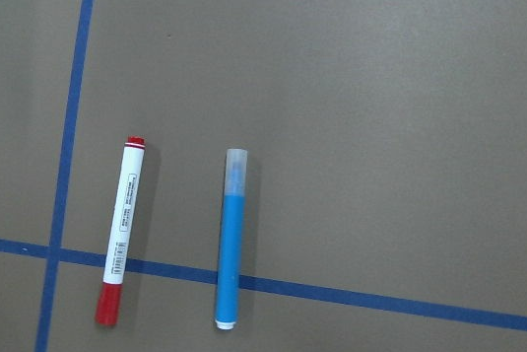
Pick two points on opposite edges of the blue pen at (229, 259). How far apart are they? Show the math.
True size: about 13.3 cm
Edges: (225, 329), (237, 149)
Size in the image = sqrt((237 - 225)^2 + (329 - 149)^2) = 180 px
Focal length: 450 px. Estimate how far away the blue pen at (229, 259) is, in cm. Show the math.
Distance from the camera = focal length * true size / size in the image = 450 * 13.3 / 180 = 33.2 cm
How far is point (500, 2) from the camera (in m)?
0.340
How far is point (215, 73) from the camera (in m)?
0.364
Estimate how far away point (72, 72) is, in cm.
38.0
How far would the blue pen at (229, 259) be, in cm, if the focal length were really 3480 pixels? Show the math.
Distance from the camera = focal length * true size / size in the image = 3480 * 13.3 / 180 = 257.1 cm
